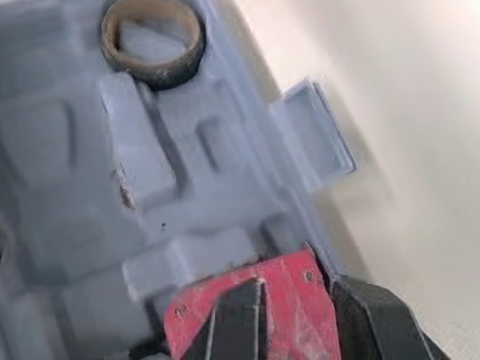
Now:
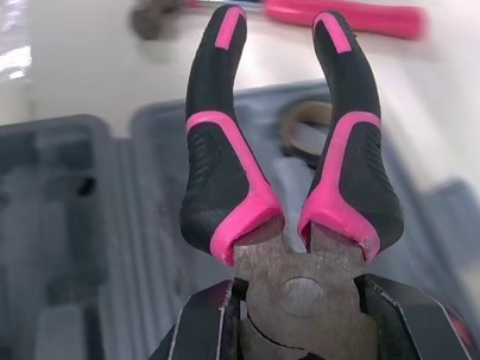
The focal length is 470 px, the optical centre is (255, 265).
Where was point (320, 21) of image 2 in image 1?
out of view
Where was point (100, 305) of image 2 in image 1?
out of view
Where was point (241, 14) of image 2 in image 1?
out of view
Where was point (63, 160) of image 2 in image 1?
out of view
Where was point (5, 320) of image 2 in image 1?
out of view
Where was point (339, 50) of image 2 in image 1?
out of view
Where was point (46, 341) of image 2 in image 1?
out of view
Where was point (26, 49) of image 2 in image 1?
out of view
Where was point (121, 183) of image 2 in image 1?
out of view
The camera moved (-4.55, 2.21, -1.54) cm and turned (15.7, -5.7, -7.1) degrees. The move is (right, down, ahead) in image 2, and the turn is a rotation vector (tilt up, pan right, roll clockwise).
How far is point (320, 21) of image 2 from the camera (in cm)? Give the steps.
Match in image 1: out of view, so can't triangulate
Depth by eye: about 13.7 cm
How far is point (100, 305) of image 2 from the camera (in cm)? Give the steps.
Match in image 1: out of view, so can't triangulate
Depth by eye: about 17.4 cm
